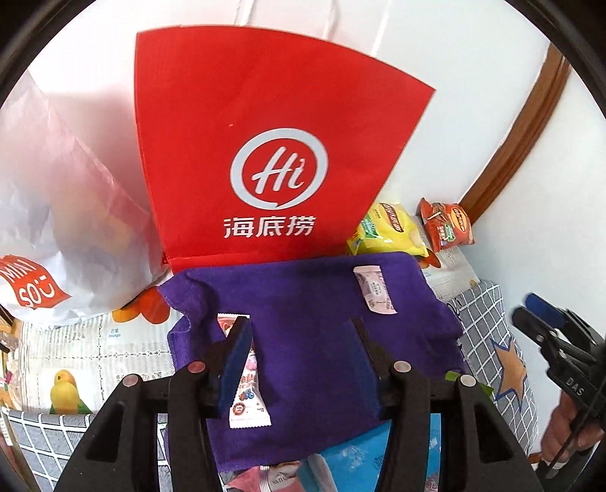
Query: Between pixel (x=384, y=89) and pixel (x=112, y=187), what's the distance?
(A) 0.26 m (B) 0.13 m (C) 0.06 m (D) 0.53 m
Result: (A) 0.26 m
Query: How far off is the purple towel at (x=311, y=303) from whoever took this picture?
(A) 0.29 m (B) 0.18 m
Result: (A) 0.29 m
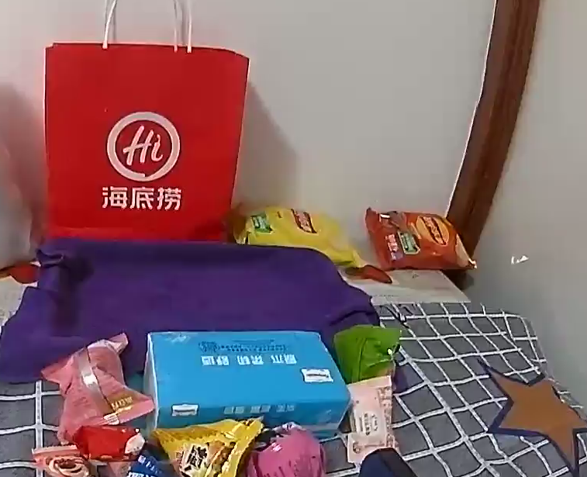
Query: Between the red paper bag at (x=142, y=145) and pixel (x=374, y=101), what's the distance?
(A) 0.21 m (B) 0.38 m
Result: (B) 0.38 m
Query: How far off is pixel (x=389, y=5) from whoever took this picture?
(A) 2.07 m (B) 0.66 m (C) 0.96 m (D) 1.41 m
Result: (B) 0.66 m
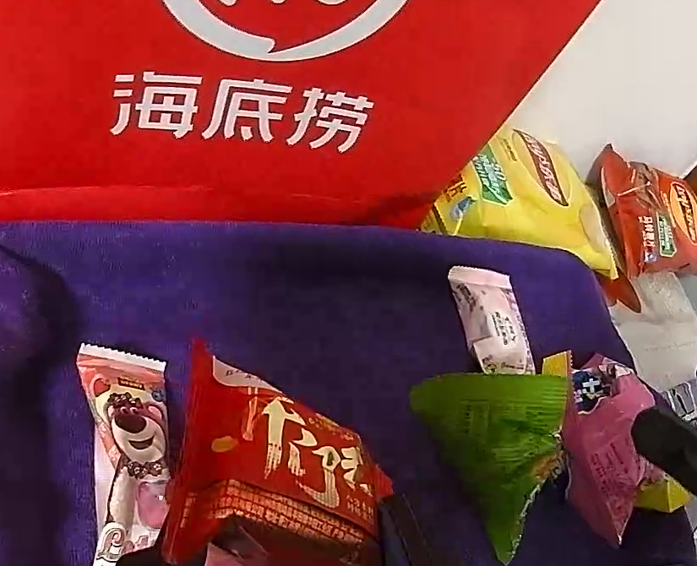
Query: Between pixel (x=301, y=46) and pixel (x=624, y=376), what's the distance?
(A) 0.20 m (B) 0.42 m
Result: (A) 0.20 m
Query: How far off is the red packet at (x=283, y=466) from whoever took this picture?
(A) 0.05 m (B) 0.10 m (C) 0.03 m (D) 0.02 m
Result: (B) 0.10 m
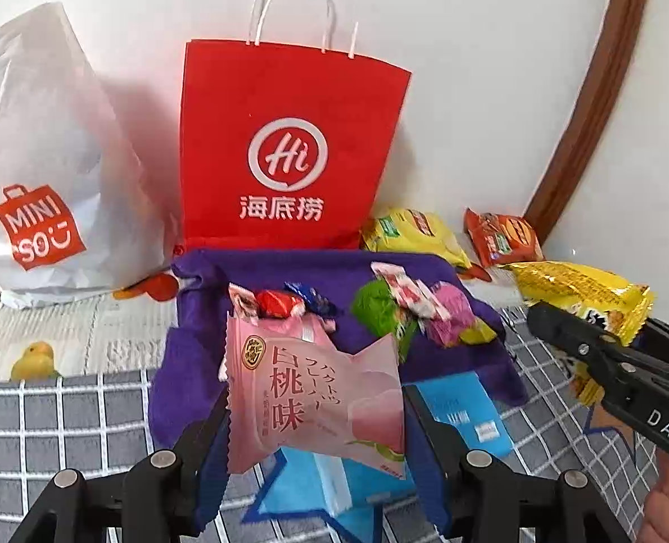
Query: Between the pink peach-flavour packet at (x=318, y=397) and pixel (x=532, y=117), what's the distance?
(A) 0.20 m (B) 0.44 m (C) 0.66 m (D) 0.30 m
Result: (C) 0.66 m
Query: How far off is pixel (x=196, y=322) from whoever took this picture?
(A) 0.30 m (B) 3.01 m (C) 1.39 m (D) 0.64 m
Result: (A) 0.30 m
